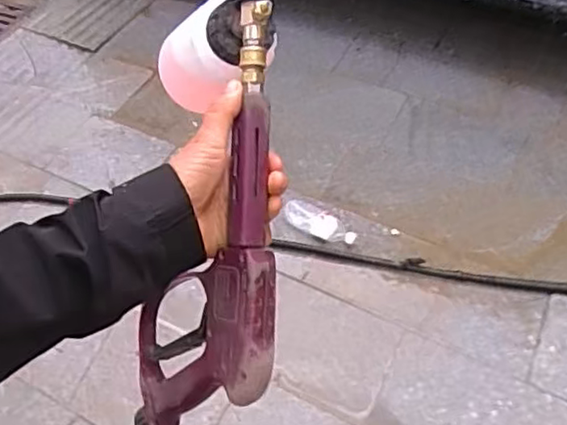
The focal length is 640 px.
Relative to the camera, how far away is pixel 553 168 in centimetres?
217.0

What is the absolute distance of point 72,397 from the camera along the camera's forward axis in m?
1.60

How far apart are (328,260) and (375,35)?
1.12m

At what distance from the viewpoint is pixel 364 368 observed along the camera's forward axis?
172.0 centimetres

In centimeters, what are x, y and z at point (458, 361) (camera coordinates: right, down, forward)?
(44.6, 38.2, 173.6)

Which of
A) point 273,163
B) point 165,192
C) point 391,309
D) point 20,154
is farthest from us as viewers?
point 20,154

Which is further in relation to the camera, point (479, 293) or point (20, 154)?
point (20, 154)

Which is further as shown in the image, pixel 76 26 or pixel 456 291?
pixel 76 26

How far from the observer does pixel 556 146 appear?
7.337 ft

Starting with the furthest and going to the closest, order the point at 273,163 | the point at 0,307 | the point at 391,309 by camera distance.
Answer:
the point at 391,309 → the point at 273,163 → the point at 0,307

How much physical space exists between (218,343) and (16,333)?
6.69 inches

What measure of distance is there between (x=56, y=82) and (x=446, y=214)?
5.064 feet

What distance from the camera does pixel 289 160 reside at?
2.23m

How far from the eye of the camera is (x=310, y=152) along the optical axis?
2.24 meters

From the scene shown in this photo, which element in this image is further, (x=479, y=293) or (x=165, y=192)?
(x=479, y=293)

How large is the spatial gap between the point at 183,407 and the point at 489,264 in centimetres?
151.8

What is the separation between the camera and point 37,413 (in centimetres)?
157.1

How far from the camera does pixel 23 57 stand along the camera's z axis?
8.091 feet

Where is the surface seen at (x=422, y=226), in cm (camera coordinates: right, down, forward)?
(42.2, 3.8, 202.7)

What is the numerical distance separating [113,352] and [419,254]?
92.6 cm

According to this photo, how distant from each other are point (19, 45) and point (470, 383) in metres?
2.08

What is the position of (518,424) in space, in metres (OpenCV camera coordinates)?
(0.559, 0.508, 1.643)

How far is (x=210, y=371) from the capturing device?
55.8cm
